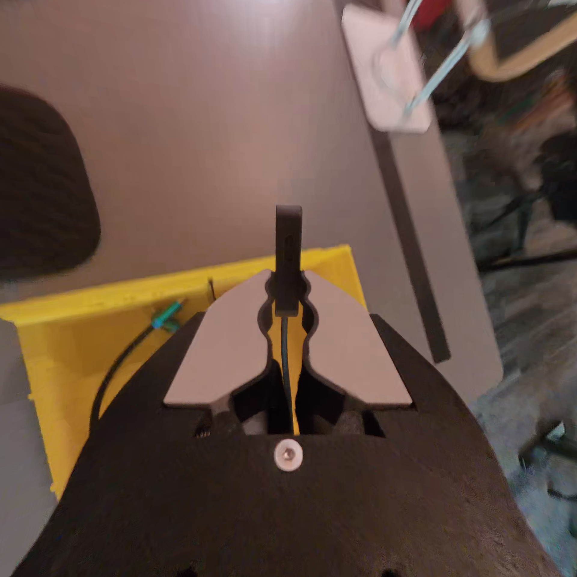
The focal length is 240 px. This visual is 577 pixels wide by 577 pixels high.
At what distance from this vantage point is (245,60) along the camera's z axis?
35.4 cm

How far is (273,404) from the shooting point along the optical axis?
221 mm

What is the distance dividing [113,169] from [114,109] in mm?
73

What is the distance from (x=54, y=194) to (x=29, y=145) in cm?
4.9

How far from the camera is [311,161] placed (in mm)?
379

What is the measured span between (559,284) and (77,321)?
307.2 centimetres

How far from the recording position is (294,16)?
397 millimetres

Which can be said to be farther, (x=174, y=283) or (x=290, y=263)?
(x=174, y=283)

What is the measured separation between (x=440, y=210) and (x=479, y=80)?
2.000m

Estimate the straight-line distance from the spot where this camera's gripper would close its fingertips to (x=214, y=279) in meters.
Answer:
0.101

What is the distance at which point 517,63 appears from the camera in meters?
0.288

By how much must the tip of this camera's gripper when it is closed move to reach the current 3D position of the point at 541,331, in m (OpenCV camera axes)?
(1.953, 0.336, 1.723)

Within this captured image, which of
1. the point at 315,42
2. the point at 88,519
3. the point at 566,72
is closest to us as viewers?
the point at 88,519

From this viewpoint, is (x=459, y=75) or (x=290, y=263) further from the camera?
(x=459, y=75)

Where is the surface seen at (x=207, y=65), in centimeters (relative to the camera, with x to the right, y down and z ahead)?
(-11.0, -30.4, 33.0)

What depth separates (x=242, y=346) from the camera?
8.0cm

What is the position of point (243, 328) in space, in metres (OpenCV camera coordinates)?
(-0.016, 0.014, 0.087)

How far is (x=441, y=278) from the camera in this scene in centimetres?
46.4

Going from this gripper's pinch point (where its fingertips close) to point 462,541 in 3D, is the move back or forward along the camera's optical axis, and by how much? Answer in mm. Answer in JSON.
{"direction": "back", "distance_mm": 105}

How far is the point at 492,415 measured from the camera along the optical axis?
155.8cm

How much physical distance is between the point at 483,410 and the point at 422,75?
186.0 cm

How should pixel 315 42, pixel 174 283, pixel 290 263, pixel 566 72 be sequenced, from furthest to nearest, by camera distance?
pixel 566 72, pixel 315 42, pixel 174 283, pixel 290 263

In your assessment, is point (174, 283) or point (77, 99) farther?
point (77, 99)

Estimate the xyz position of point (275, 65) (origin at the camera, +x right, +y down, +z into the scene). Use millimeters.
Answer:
(-20, -344, 373)

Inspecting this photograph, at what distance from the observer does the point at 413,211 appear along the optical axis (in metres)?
0.453

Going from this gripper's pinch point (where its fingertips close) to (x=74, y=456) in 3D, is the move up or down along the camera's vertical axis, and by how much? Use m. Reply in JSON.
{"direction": "down", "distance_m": 0.146}

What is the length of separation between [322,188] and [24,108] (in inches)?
13.45
